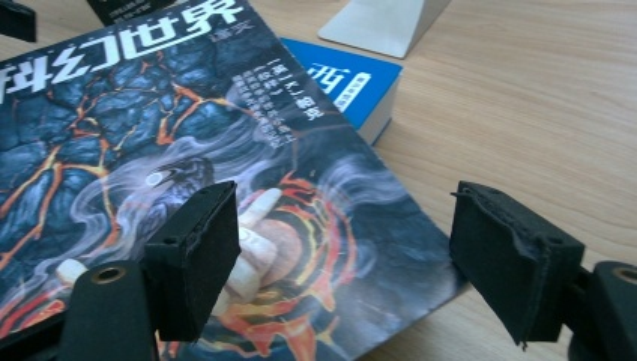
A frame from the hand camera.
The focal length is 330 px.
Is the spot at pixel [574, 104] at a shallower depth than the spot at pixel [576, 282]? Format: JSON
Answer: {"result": false}
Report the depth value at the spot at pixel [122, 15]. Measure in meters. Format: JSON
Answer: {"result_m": 0.339}
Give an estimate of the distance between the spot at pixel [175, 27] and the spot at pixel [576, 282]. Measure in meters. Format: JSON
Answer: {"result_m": 0.245}
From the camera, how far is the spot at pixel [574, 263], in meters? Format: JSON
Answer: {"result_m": 0.062}
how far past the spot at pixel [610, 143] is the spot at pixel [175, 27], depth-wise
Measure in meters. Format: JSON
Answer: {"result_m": 0.032}
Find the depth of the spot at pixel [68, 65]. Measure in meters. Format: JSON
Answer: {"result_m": 0.203}
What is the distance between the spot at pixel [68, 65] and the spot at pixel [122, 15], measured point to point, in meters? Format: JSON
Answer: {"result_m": 0.176}
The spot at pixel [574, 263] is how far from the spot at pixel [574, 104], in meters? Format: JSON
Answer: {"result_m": 0.195}
